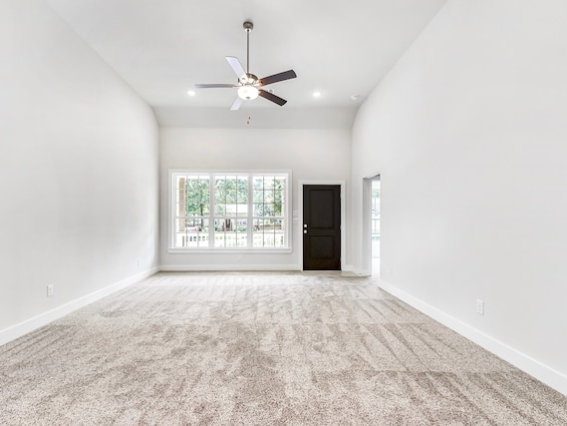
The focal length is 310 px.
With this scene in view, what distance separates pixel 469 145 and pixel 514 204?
79 cm

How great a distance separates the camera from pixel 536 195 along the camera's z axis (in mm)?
2289

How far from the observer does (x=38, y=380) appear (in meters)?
2.12

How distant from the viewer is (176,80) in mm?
5104

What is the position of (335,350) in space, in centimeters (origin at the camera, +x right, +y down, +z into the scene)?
(45, 119, 270)

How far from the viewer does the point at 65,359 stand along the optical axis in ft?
8.05

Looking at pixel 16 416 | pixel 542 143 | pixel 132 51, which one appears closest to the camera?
pixel 16 416

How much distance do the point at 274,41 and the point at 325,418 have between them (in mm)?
4067

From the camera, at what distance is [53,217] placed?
340cm

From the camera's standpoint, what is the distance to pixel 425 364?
245 cm

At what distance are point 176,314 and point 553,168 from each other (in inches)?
149

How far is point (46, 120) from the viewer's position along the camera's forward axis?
10.7 ft

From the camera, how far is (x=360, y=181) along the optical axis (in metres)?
6.35

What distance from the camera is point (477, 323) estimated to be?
290cm

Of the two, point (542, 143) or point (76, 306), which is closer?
point (542, 143)

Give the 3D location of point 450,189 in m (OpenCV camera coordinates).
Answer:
(1.77, -0.25, 3.32)

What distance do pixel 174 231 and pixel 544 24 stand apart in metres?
6.62

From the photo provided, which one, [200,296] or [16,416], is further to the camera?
[200,296]

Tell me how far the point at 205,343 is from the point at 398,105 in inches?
161

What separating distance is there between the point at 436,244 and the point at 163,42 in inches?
166

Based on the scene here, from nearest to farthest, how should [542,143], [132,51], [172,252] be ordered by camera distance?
[542,143] → [132,51] → [172,252]

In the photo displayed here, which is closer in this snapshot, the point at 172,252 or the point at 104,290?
the point at 104,290

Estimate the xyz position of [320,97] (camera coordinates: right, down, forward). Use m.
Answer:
(0.70, -2.22, 5.95)
